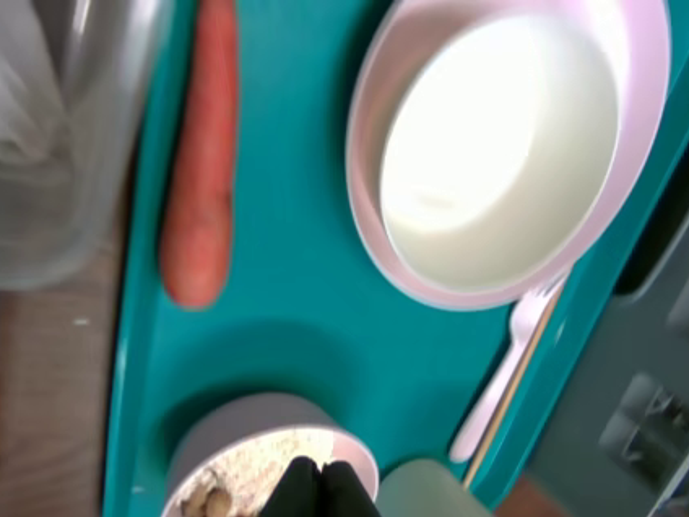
end effector lateral offset to the white plastic fork: right by 13.4 centimeters
forward distance from the gripper tips along the gripper's axis to the white plastic fork: 22.9 centimeters
